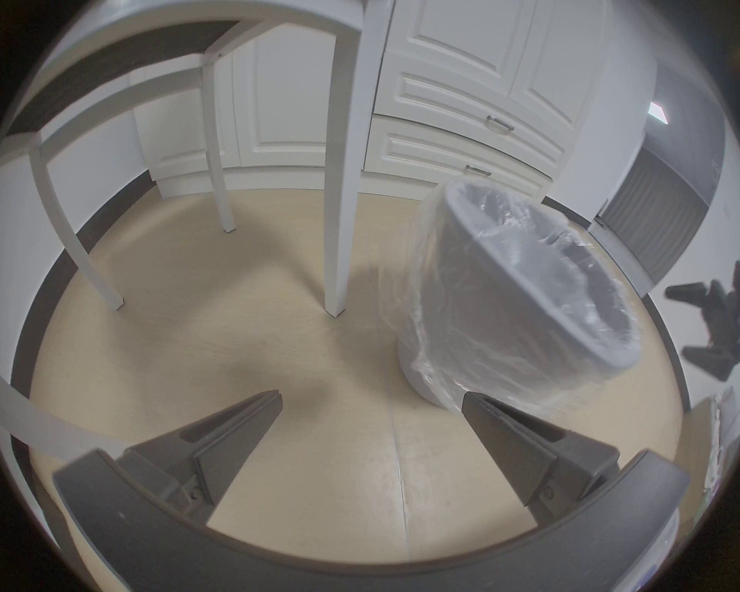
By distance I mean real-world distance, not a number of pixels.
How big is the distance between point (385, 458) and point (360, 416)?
0.07m

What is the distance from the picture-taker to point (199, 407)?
20.2cm

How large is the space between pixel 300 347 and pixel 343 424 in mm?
128

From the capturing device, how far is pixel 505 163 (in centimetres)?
55.4

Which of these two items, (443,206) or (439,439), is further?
(439,439)

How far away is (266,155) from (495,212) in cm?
65.2

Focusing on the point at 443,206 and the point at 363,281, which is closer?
the point at 443,206

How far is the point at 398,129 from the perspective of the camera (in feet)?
1.58

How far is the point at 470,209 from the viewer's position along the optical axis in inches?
5.10

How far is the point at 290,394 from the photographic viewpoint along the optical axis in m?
0.24

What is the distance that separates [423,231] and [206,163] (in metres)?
0.76

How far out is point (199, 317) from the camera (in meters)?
0.28

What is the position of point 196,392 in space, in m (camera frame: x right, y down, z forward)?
(-0.248, 0.137, 0.214)

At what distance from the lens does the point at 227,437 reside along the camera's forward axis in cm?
5.0

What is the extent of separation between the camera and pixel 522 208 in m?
0.20

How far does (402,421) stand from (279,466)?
0.563 ft

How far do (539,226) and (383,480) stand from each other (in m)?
0.38

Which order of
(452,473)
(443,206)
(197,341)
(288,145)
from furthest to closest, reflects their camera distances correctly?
(288,145)
(197,341)
(452,473)
(443,206)

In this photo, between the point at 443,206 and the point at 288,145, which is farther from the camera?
the point at 288,145

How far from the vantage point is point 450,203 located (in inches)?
5.08

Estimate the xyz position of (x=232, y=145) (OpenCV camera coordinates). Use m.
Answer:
(-0.420, -0.467, 0.444)

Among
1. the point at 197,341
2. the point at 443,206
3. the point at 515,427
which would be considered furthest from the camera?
the point at 197,341

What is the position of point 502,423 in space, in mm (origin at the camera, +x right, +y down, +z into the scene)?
(49, 46, 57)
